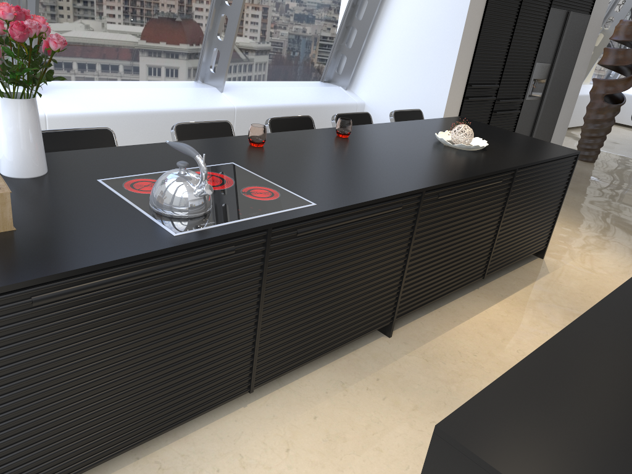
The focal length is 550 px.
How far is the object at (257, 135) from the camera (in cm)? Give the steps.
Edges: (257, 123), (257, 147)
True size ≈ 12.2 cm
Size in the image = 147 - 123 = 24 px
Depth = focal length * true size / size in the image = 550 * 12.2 / 24 = 279.6 cm
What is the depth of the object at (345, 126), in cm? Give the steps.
Edges: (344, 118), (344, 137)
True size ≈ 11.8 cm
Size in the image = 137 - 118 = 19 px
Depth = focal length * true size / size in the image = 550 * 11.8 / 19 = 341.6 cm
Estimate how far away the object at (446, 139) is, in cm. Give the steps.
Edges: (435, 133), (488, 145)
True size ≈ 34.7 cm
Size in the image = sqrt((488 - 435)^2 + (145 - 133)^2) = 54 px
Depth = focal length * true size / size in the image = 550 * 34.7 / 54 = 353.4 cm
